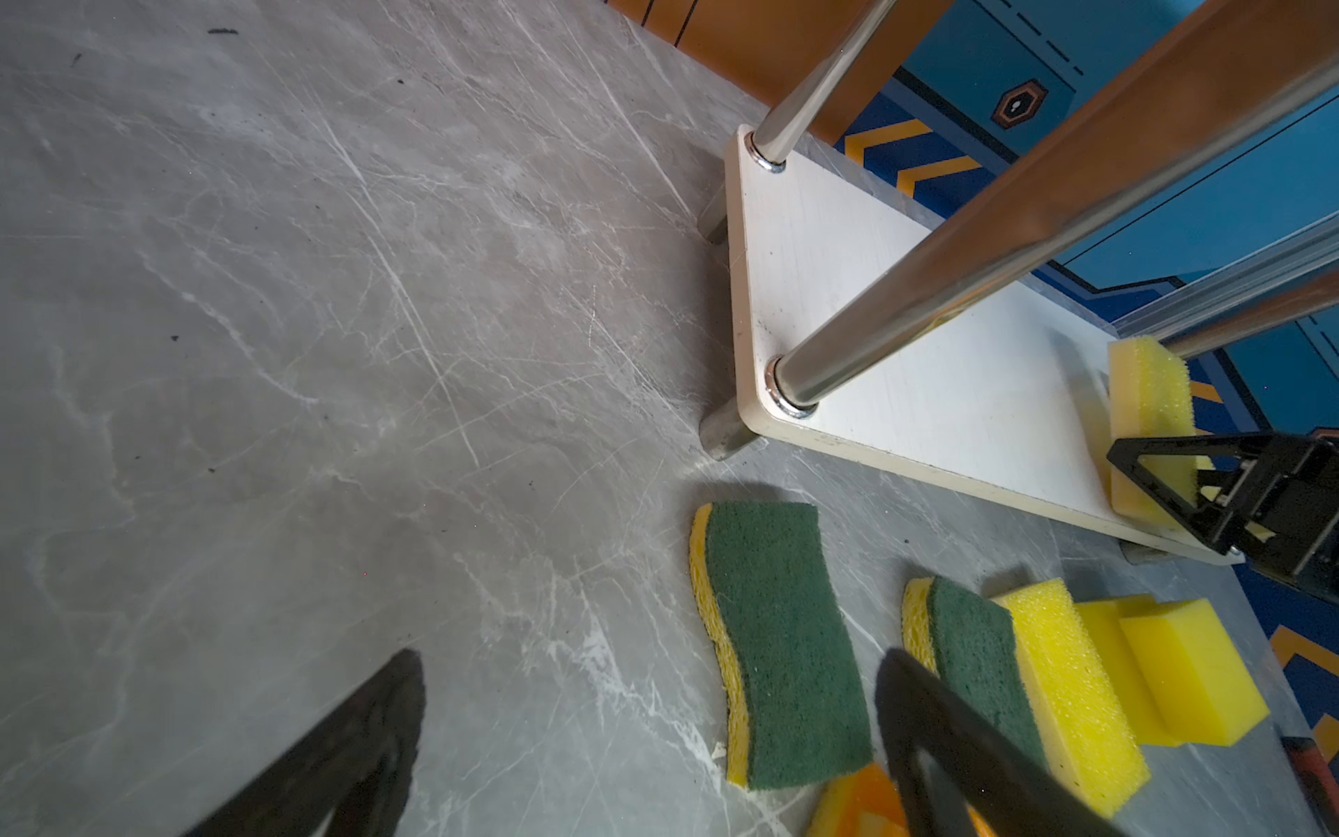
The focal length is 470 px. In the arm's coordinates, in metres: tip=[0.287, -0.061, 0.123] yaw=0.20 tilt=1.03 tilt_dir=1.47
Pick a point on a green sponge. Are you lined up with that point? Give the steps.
Green sponge: pixel (769, 612)
Going straight down, the gripper lands at: (518, 684)
Gap right in the image ≈ 0.104 m
Gap up in the image ≈ 0.027 m
Image right, in the arm's axes = (cos(yaw), sin(yaw)) = (cos(0.20), sin(0.20)) = (0.980, 0.199)
Image up, in the arm's axes = (-sin(yaw), cos(yaw)) = (-0.199, 0.980)
Move = gap right × image right + gap up × image up = 0.104 × (0.980, 0.199) + 0.027 × (-0.199, 0.980) = (0.097, 0.047) m
Target = tip + move = (0.287, -0.061) + (0.097, 0.047) = (0.384, -0.014) m
Distance to move = √(0.097² + 0.047²) = 0.108 m
Lined up (within 0.02 m)? 0.108 ≥ 0.02, so no
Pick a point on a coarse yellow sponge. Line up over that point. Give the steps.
Coarse yellow sponge: pixel (1151, 376)
Going straight down, the gripper lands at: (518, 684)
Gap right in the image ≈ 0.397 m
Gap up in the image ≈ 0.177 m
Image right, in the arm's axes = (cos(yaw), sin(yaw)) = (cos(0.20), sin(0.20)) = (0.980, 0.199)
Image up, in the arm's axes = (-sin(yaw), cos(yaw)) = (-0.199, 0.980)
Move = gap right × image right + gap up × image up = 0.397 × (0.980, 0.199) + 0.177 × (-0.199, 0.980) = (0.354, 0.252) m
Target = tip + move = (0.287, -0.061) + (0.354, 0.252) = (0.641, 0.191) m
Distance to move = √(0.354² + 0.252²) = 0.435 m
Lined up to begin with (within 0.02 m)? 0.435 ≥ 0.02, so no
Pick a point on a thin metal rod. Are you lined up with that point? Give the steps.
Thin metal rod: pixel (1034, 216)
Going straight down, the gripper lands at: (518, 684)
Gap right in the image ≈ 0.090 m
Gap up in the image ≈ 0.106 m
Image right, in the arm's axes = (cos(yaw), sin(yaw)) = (cos(0.20), sin(0.20)) = (0.980, 0.199)
Image up, in the arm's axes = (-sin(yaw), cos(yaw)) = (-0.199, 0.980)
Move = gap right × image right + gap up × image up = 0.090 × (0.980, 0.199) + 0.106 × (-0.199, 0.980) = (0.067, 0.122) m
Target = tip + move = (0.287, -0.061) + (0.067, 0.122) = (0.354, 0.061) m
Distance to move = √(0.067² + 0.122²) = 0.139 m
Lined up (within 0.02 m)? 0.139 ≥ 0.02, so no
